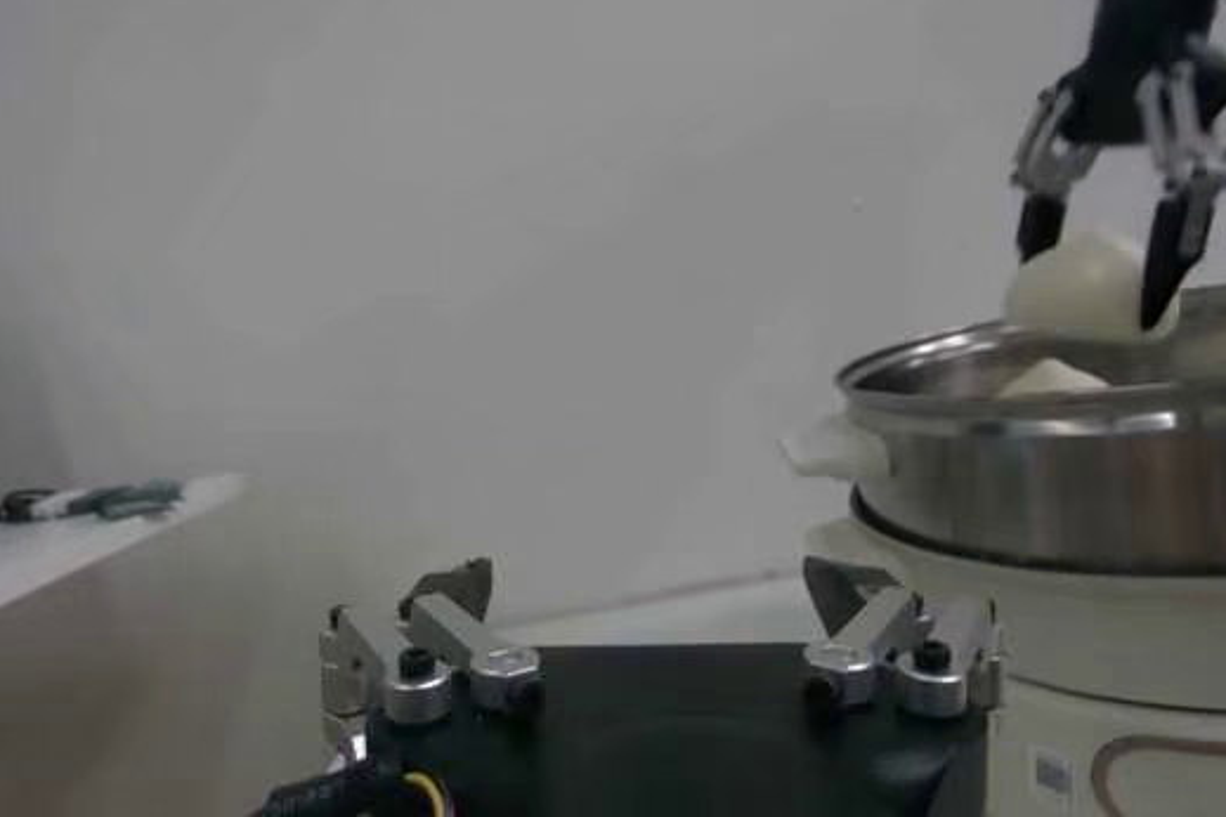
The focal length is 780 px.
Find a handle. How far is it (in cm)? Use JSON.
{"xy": [830, 449], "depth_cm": 38.0}
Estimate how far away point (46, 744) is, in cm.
82.7
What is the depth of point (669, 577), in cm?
75.5
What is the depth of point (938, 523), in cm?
33.8
